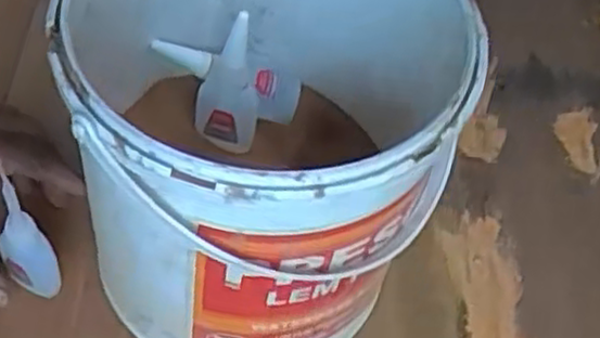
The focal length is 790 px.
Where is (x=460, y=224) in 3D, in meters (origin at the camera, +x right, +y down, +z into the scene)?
(0.101, 0.036, 0.514)

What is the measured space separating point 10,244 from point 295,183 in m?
0.203

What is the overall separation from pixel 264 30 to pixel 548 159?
0.228m

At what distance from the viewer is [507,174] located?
21.70 inches

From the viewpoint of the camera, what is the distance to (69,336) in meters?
0.431

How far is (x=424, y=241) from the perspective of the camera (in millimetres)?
501

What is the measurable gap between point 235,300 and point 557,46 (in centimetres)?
41.2

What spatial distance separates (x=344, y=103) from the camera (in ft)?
1.607

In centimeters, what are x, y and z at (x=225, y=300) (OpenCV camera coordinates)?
(-3.5, 6.1, 36.1)

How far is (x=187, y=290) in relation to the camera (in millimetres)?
363

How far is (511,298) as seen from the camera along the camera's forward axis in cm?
49.1

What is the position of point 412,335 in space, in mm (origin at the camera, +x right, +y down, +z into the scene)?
(64, 97, 460)

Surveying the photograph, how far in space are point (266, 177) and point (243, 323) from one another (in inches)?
4.73

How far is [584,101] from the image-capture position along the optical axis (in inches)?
23.75

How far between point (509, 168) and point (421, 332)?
0.151 m

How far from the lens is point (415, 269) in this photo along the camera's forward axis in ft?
1.607

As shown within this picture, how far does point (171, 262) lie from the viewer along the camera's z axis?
1.139 feet
